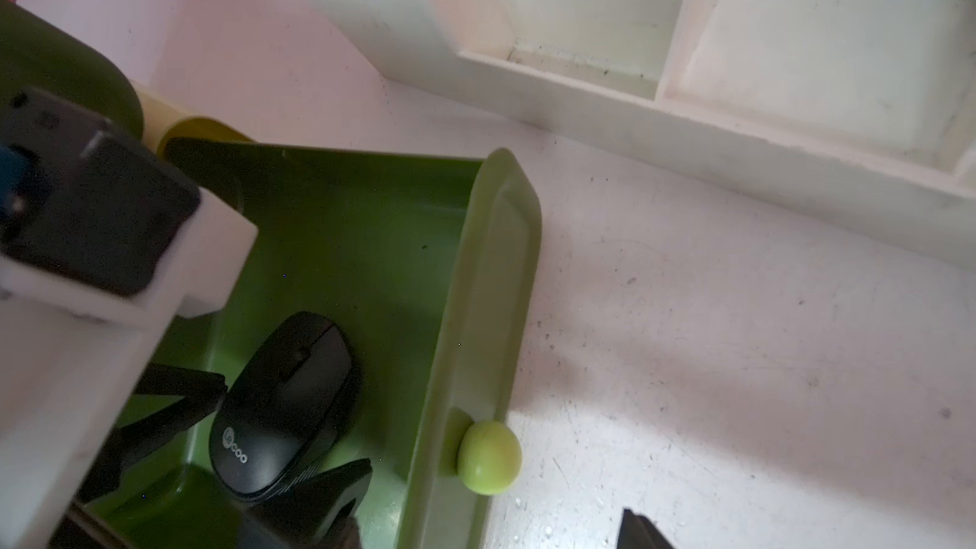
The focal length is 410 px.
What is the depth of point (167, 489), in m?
0.237
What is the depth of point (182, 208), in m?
0.117
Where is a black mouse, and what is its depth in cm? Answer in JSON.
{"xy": [283, 415], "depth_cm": 20.3}
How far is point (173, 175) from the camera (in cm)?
11.4
